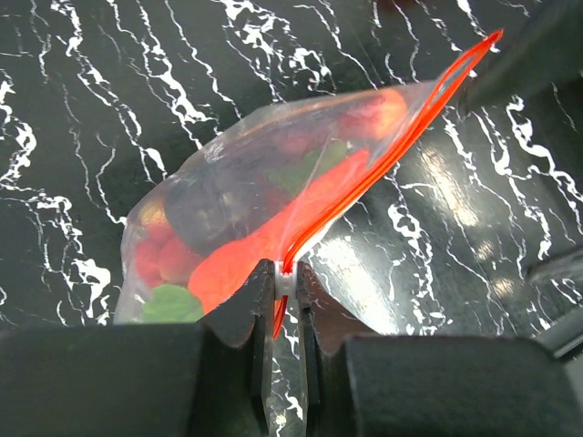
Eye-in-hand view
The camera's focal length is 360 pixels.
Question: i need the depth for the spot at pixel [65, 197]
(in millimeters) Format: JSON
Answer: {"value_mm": 345}

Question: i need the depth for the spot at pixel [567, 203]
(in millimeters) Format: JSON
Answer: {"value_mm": 390}

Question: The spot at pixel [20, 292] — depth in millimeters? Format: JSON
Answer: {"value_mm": 340}

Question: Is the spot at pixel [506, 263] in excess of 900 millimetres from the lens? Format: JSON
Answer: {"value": false}

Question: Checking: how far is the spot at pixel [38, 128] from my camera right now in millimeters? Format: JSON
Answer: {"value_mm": 344}

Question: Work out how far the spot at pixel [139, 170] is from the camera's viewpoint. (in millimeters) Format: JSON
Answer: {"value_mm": 352}

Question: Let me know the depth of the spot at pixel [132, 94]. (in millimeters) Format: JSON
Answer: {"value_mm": 353}

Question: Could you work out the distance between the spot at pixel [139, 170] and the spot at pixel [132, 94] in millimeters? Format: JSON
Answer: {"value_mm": 77}

